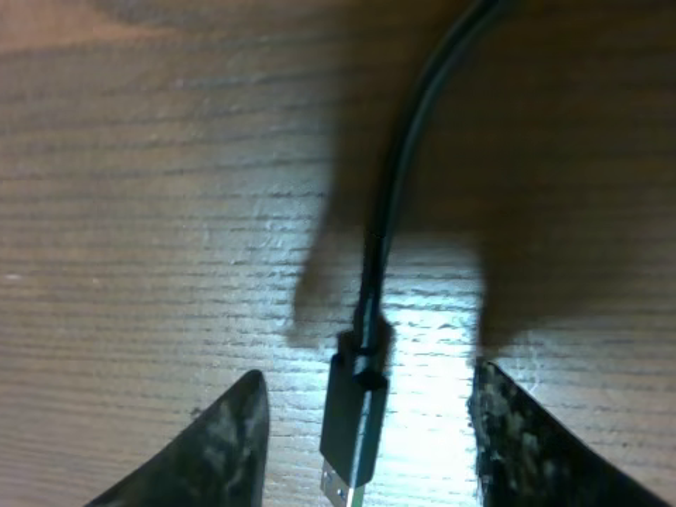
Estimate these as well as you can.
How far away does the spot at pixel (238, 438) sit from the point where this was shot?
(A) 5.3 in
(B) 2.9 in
B

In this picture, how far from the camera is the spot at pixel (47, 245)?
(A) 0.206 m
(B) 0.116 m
B

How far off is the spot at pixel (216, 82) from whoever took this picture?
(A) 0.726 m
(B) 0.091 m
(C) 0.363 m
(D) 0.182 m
B

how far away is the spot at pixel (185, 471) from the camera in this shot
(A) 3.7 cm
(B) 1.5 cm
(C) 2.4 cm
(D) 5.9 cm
D

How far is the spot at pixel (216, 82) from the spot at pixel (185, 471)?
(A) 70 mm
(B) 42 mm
A

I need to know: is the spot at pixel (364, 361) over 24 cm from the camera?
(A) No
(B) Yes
A

